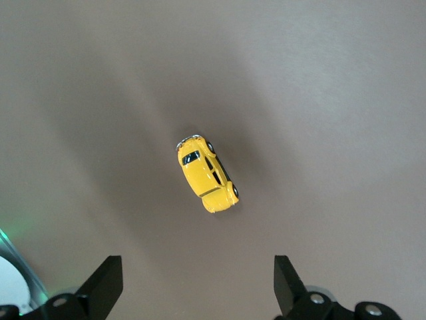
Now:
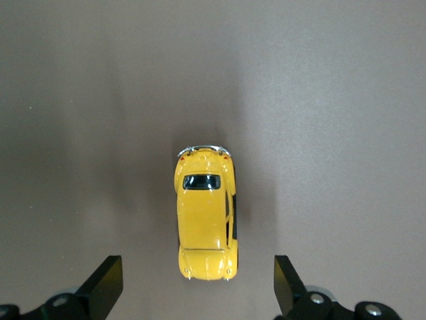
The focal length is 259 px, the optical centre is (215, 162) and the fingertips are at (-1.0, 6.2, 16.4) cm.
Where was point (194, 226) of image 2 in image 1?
[198, 182]
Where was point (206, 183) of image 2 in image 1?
[193, 157]
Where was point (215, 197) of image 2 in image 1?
[201, 162]
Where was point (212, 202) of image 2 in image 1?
[200, 165]
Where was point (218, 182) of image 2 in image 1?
[199, 153]
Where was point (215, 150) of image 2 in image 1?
[193, 137]
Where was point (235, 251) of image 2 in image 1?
[230, 187]
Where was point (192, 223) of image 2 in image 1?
[196, 181]
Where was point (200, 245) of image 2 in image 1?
[205, 190]
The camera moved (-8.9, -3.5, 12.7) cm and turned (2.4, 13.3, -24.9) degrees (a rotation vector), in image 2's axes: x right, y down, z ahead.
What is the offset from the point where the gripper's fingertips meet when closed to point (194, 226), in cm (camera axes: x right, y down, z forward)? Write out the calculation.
Match in image 1: (198, 182)
Lens distortion: small
With the camera's turn undone = (198, 182) rotated by (-2.4, -13.3, 24.9) degrees = (128, 171)
Parallax in x = 128 - 194 = -66 px
Pixels from centre = 128 - 215 = -87 px
Depth = (focal length * move right - pixels from centre * move ahead) / parallax = (259 * (-8.9) - (-87) * 12.7) / (-66) = (-2305.1 - (-1104.9)) / (-66) = -1200.2 / (-66) = 18.2 cm
Right of the camera = (x - centre x) * depth / focal length = (194 - 215) * 18.2 / 259 = -1.5 cm
Down from the camera = (y - centre y) * depth / focal length = (226 - 162) * 18.2 / 259 = 4.5 cm
From the fingertips = (right, down, depth) - fingertips = (-1.5, 4.5, 18.2) - (-1.0, 6.2, 16.4) = (-0.5, -1.7, 1.8) cm
Between the fingers? no
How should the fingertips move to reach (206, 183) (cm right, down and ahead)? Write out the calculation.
Match in image 1: (193, 157)
Lens distortion: small
With the camera's turn undone = (193, 157) rotated by (-2.4, -13.3, 24.9) degrees = (134, 145)
Parallax in x = 134 - 206 = -72 px
Pixels from centre = 134 - 215 = -81 px
Depth = (focal length * move right - pixels from centre * move ahead) / parallax = (259 * (-8.9) - (-81) * 12.7) / (-72) = (-2305.1 - (-1028.7)) / (-72) = -1276.4 / (-72) = 17.7 cm
Right of the camera = (x - centre x) * depth / focal length = (206 - 215) * 17.7 / 259 = -0.6 cm
Down from the camera = (y - centre y) * depth / focal length = (183 - 162) * 17.7 / 259 = 1.4 cm
From the fingertips = (right, down, depth) - fingertips = (-0.6, 1.4, 17.7) - (-1.0, 6.2, 16.4) = (0.4, -4.8, 1.3) cm
Between the fingers? no
